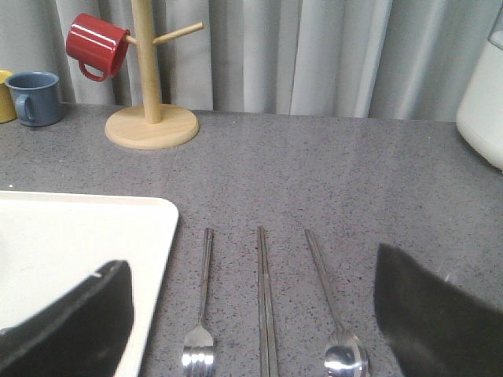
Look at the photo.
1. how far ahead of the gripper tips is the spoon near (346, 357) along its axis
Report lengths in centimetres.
15.3 centimetres in the pointing direction.
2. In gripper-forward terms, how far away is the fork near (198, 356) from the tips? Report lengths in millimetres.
About 147 millimetres.
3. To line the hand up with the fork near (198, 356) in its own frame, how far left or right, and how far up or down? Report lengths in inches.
The sideways and vertical offset from the gripper's axis to the fork near (198, 356) is 1.8 inches to the left and 6.9 inches down.
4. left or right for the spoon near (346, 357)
right
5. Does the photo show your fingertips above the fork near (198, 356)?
Yes.
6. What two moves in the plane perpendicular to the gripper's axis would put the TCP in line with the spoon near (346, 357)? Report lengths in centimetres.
It's 7.7 centimetres to the right and 18.1 centimetres down in the gripper's frame.
